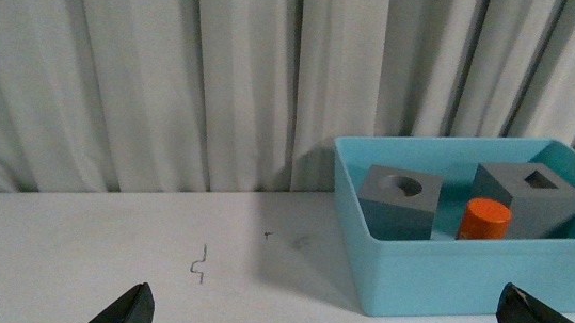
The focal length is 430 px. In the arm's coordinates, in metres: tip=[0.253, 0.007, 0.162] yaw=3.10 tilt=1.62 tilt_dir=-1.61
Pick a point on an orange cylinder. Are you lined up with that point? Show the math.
Orange cylinder: pixel (485, 220)
Spot straight below the gripper: below the image
Error right in the image ≈ 0.218 m
Error up in the image ≈ 0.309 m
Image right, in the arm's axes = (cos(yaw), sin(yaw)) = (cos(3.10), sin(3.10)) = (-0.999, 0.042)
Image up, in the arm's axes = (-sin(yaw), cos(yaw)) = (-0.042, -0.999)
Move = error right × image right + error up × image up = 0.218 × (-0.999, 0.042) + 0.309 × (-0.042, -0.999) = (-0.231, -0.300) m
New position = tip + move = (0.253, 0.007) + (-0.231, -0.300) = (0.022, -0.293) m
Length of the move = √((-0.231)² + (-0.300)²) = 0.379 m
Lined up (within 0.02 m)? 0.379 ≥ 0.02, so no
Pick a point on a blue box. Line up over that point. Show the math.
Blue box: pixel (426, 280)
Spot straight below the gripper: below the image
Error right in the image ≈ 0.138 m
Error up in the image ≈ 0.241 m
Image right, in the arm's axes = (cos(yaw), sin(yaw)) = (cos(3.10), sin(3.10)) = (-0.999, 0.042)
Image up, in the arm's axes = (-sin(yaw), cos(yaw)) = (-0.042, -0.999)
Move = error right × image right + error up × image up = 0.138 × (-0.999, 0.042) + 0.241 × (-0.042, -0.999) = (-0.148, -0.235) m
New position = tip + move = (0.253, 0.007) + (-0.148, -0.235) = (0.105, -0.228) m
Length of the move = √((-0.148)² + (-0.235)²) = 0.278 m
Lined up before the move (within 0.02 m)? 0.278 ≥ 0.02, so no
